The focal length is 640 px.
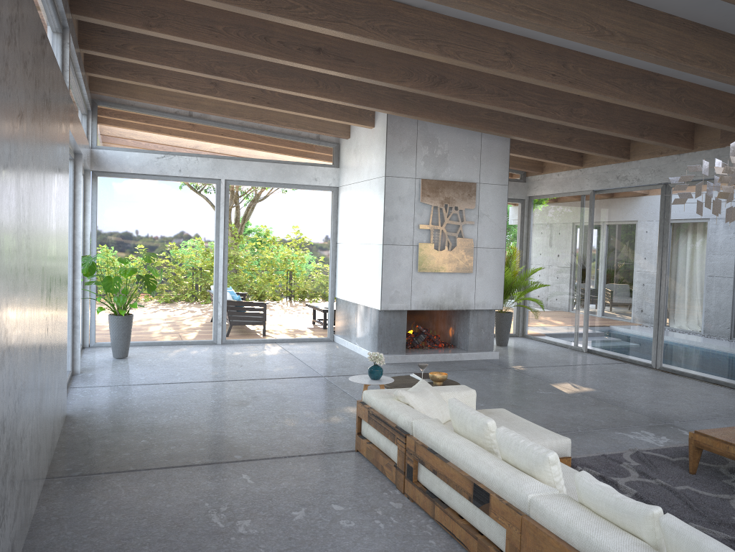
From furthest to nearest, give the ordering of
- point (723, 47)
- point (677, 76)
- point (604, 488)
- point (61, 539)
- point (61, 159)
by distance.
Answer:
point (677, 76), point (723, 47), point (61, 159), point (61, 539), point (604, 488)

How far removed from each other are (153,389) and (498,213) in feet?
18.3

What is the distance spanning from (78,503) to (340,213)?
24.3 ft

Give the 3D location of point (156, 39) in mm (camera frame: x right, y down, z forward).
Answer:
(-2411, -2698, 7284)

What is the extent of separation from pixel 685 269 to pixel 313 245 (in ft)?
19.0

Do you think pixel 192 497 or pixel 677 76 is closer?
pixel 192 497

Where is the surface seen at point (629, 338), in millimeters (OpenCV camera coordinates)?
(4109, 973, 9971)

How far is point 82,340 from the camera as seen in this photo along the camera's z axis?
381 inches

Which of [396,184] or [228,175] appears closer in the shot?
[396,184]

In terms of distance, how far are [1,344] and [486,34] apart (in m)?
5.08

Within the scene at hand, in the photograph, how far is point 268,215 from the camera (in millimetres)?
10635

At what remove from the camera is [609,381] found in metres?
8.45

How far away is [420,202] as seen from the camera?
30.2 ft

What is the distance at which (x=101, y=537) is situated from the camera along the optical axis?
3592 mm

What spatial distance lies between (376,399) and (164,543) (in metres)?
1.92

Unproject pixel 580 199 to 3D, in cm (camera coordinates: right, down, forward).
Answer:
(367, -132, 1097)

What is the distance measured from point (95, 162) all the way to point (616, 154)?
789cm

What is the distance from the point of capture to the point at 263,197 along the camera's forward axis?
34.7 feet

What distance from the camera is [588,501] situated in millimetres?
2912

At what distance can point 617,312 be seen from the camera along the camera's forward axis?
10223 millimetres

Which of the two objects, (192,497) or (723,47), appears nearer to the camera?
(192,497)

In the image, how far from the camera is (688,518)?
4081 mm

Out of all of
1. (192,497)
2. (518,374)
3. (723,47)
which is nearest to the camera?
(192,497)
